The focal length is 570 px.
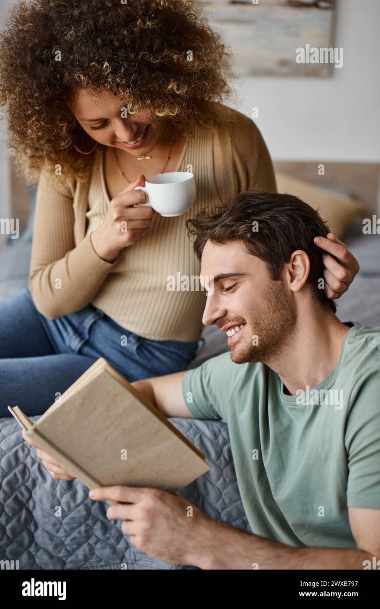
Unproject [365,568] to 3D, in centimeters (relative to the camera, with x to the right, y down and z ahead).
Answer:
(26, 38, 83)

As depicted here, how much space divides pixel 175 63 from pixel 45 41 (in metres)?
0.26

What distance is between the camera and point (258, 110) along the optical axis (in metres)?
3.27

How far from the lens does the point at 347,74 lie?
3.14 meters

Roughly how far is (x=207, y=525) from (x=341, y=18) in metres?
2.96

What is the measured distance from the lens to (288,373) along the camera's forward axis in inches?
41.3

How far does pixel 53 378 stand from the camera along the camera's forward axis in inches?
52.4

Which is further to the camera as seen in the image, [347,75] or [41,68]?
[347,75]

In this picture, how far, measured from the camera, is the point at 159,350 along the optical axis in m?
1.42

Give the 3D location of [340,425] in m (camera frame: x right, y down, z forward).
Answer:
(0.24, 0.19, 0.92)

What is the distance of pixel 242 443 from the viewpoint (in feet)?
3.71

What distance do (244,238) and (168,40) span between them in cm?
45

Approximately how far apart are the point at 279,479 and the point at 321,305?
0.33m

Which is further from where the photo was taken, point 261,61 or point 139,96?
point 261,61

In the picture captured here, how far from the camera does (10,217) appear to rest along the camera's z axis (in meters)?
3.52

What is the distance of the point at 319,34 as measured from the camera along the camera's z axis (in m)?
3.07

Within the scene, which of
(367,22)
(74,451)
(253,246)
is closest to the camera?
(74,451)

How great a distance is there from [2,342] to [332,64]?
8.26ft

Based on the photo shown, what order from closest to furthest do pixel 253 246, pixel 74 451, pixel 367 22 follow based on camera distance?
pixel 74 451 < pixel 253 246 < pixel 367 22

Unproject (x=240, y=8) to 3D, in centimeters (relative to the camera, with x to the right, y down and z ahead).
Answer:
(27, -158, 307)

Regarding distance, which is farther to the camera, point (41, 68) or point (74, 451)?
point (41, 68)

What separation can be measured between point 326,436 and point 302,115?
2641 mm

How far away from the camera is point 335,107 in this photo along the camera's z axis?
3.19 m
